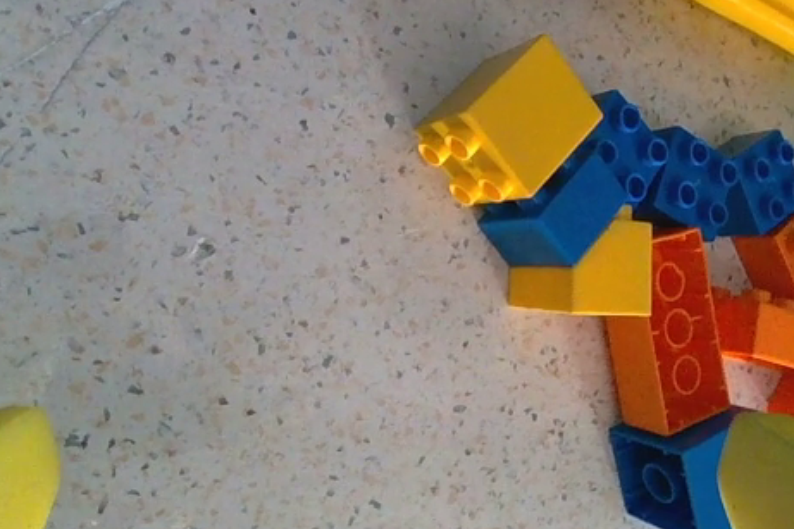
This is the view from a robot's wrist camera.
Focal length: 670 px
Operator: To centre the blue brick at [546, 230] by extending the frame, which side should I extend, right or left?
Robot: right
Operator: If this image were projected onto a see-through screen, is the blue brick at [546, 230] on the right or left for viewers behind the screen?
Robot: left
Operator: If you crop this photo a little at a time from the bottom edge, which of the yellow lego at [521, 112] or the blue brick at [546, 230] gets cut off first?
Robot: the blue brick
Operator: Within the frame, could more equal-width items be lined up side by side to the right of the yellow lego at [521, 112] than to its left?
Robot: no
